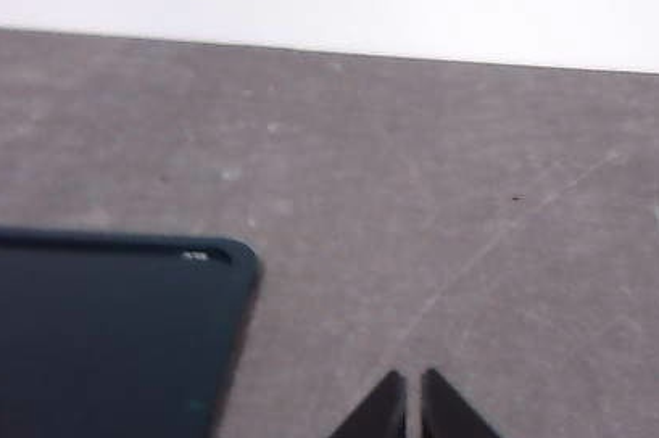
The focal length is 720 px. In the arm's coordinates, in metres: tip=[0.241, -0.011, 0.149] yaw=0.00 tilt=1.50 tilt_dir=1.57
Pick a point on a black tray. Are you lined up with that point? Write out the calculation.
Black tray: at (41, 356)
Spot straight below the gripper: below the image
Error right in the image: about -0.155 m
Error up in the image: about 0.158 m
Image right, in the arm's axes = (cos(yaw), sin(yaw)) = (cos(0.00), sin(0.00)) = (1.000, 0.000)
Image up, in the arm's axes = (-sin(yaw), cos(yaw)) = (0.000, 1.000)
Move = error right * image right + error up * image up = -0.155 * (1.000, 0.000) + 0.158 * (0.000, 1.000) = (-0.155, 0.158) m
Goal = tip + move = (0.241, -0.011) + (-0.155, 0.158) = (0.086, 0.147) m
Length of the move = sqrt((-0.155)^2 + 0.158^2) = 0.221 m
Lined up (within 0.02 m)? 0.221 >= 0.02, so no
